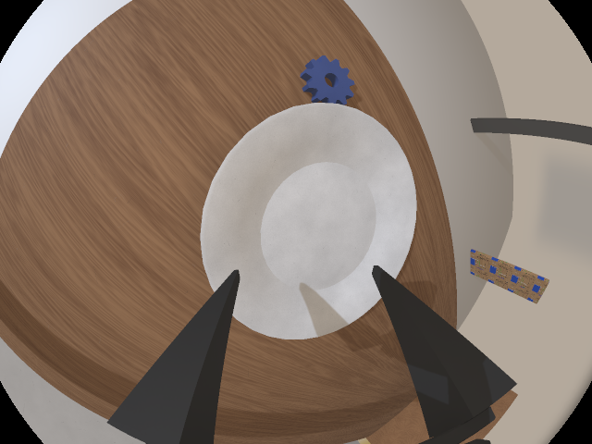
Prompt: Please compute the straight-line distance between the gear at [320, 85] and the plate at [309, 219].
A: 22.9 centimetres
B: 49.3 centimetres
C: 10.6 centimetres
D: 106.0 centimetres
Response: C

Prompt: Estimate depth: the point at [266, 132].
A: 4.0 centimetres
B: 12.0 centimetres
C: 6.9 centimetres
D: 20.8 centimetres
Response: B

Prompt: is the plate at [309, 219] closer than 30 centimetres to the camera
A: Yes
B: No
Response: A

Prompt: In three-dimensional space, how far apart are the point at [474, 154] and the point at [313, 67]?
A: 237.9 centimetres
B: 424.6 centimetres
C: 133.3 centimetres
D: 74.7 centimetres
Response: A

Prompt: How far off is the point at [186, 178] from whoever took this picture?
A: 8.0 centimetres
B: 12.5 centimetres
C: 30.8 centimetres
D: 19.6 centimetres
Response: B

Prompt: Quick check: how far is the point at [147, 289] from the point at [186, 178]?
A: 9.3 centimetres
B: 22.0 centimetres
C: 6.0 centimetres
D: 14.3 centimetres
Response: A

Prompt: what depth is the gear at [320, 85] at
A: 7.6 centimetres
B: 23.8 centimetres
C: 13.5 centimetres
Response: C

